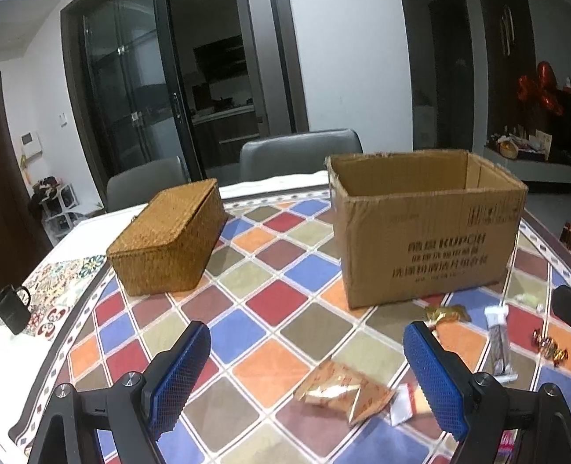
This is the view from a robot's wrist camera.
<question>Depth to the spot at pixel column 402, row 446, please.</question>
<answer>17cm</answer>
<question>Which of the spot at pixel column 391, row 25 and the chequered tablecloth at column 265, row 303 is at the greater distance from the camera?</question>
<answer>the spot at pixel column 391, row 25</answer>
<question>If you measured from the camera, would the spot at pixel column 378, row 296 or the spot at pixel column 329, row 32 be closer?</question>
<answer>the spot at pixel column 378, row 296</answer>
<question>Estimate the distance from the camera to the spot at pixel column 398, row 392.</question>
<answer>21cm</answer>
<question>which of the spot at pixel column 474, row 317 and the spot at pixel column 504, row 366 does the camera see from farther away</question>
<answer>the spot at pixel column 474, row 317</answer>
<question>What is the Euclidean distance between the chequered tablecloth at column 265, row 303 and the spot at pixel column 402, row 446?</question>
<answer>25cm</answer>
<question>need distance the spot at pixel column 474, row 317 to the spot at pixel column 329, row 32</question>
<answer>141cm</answer>
